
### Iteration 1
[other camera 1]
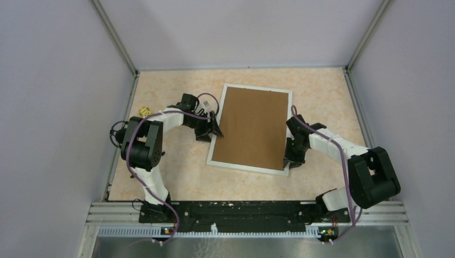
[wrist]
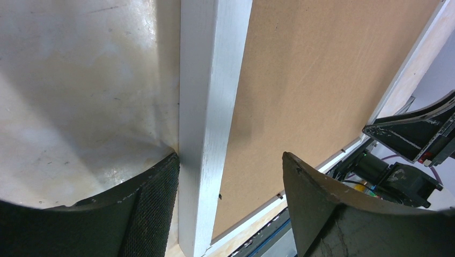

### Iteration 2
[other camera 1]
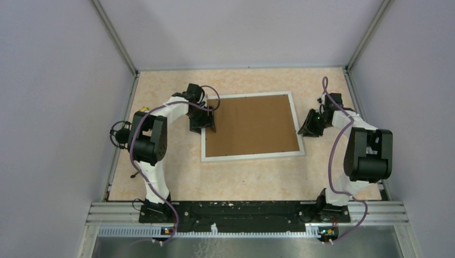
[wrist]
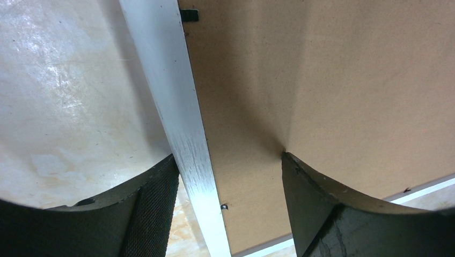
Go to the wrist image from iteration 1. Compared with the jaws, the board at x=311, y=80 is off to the right.
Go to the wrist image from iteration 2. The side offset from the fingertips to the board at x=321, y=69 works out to 4.8 centimeters right.
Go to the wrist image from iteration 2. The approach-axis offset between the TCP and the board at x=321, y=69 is 2.2 centimeters.
